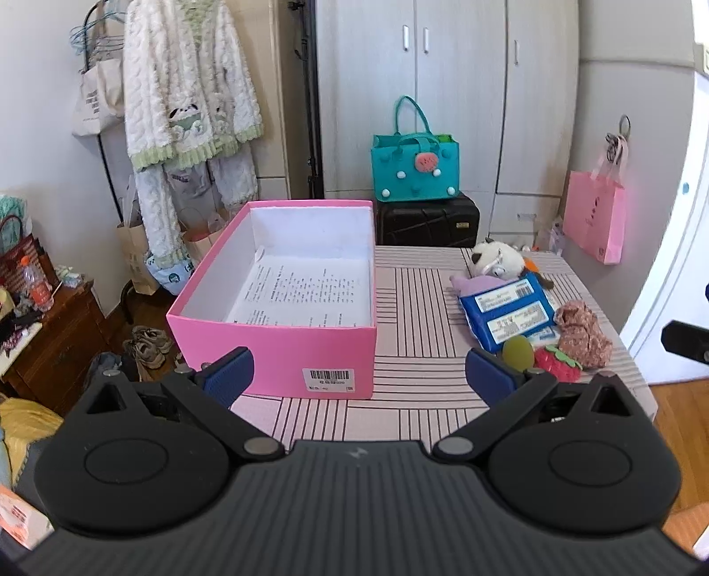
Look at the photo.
**Question:** Tell me if the red strawberry at 556,363 is nearer to the camera than 0.1 m.
**Answer:** no

**Question:** Can you measure pixel 127,364 to the green fruit at 517,352 in m?
**Answer:** 0.99 m

**Question:** I want to know how far the white cardigan at 186,84 is from the camera. (Unit: m)
**Answer:** 0.78 m

**Question:** The open pink box at 284,341 — depth in m?
**Answer:** 0.29 m

**Question:** Check whether the distance from the camera to pixel 204,55 exceeds 0.3 m.
**Answer:** yes

